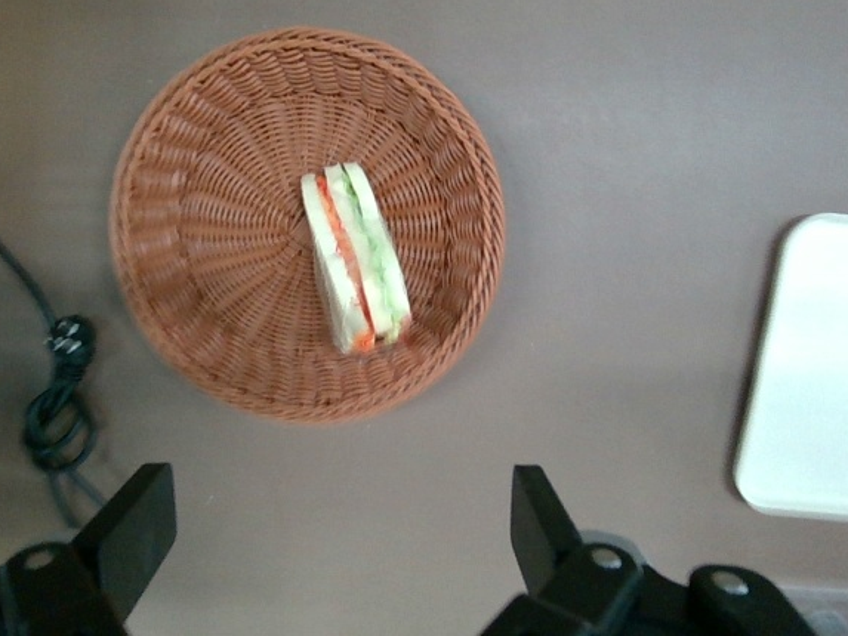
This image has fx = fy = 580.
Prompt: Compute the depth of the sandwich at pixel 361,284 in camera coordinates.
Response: Approximately 377 millimeters.

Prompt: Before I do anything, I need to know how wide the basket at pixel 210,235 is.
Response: Approximately 290 millimeters.

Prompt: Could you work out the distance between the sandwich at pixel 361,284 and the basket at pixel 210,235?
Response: Approximately 161 millimeters.

